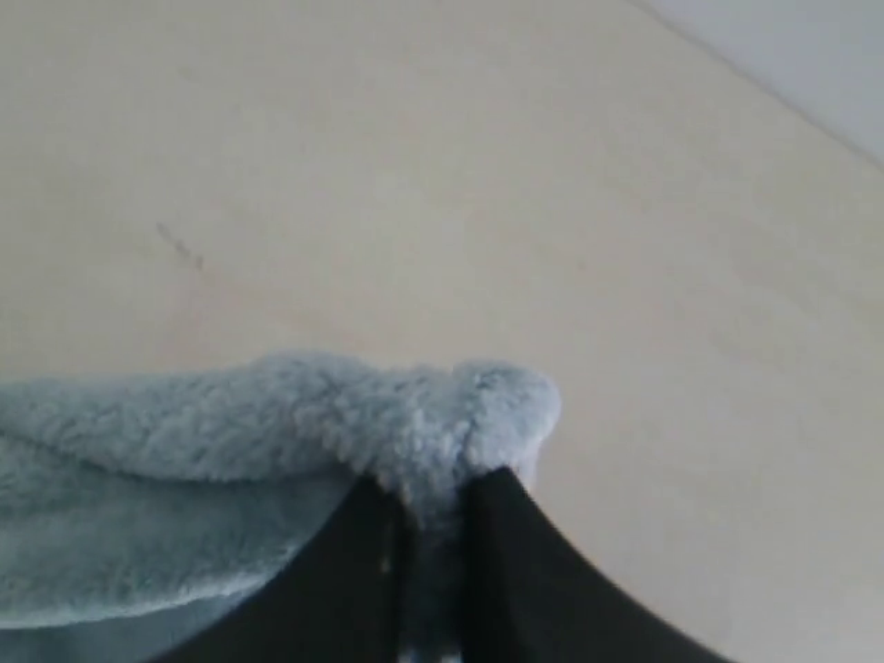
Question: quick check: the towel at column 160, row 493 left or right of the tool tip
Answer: Left.

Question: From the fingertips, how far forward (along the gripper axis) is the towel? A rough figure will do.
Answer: 2 cm.

